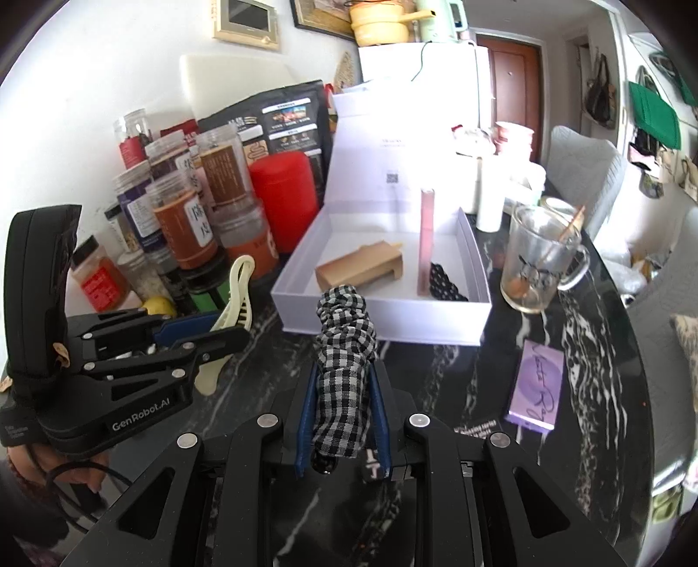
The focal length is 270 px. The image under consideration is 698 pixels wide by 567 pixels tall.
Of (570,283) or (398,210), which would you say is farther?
(398,210)

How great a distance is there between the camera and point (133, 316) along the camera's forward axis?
0.491 ft

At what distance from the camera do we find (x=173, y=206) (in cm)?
24.3

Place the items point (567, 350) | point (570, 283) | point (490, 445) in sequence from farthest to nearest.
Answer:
point (570, 283)
point (567, 350)
point (490, 445)

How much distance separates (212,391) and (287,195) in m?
0.289

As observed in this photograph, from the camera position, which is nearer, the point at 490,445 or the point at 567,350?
the point at 490,445

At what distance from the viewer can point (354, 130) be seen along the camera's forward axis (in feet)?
1.465

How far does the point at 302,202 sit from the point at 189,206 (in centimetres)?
17.4

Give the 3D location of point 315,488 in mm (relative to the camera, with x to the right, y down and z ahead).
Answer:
(-23, 155, 178)

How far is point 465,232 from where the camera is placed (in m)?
0.339

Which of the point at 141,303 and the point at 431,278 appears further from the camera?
the point at 141,303

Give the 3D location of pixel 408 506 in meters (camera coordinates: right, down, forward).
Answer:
(0.050, 0.161, 0.157)

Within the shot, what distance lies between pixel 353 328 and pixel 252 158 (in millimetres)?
426

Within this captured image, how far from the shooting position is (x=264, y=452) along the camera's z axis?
66 mm

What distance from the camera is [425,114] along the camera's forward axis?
41.8 cm

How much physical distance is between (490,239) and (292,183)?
33.1 centimetres

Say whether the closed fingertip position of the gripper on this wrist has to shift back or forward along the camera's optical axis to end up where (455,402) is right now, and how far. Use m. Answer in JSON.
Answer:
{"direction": "forward", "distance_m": 0.088}

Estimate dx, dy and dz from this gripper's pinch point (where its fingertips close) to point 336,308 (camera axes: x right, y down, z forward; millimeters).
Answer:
(-4, -31, 5)

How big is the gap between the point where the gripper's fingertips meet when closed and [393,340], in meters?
0.160

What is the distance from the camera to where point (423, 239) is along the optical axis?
0.266 metres

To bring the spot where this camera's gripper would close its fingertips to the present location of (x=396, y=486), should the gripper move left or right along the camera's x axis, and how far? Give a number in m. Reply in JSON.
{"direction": "right", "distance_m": 0.041}

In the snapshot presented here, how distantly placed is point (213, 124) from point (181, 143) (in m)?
0.153

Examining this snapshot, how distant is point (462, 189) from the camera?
42.7 cm

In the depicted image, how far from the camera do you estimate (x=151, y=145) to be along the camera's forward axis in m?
0.237

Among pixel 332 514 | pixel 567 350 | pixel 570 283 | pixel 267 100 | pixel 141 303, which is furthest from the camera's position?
pixel 267 100

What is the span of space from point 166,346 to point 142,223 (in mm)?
216

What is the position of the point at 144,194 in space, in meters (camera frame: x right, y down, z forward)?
(-0.246, -0.128, 0.248)
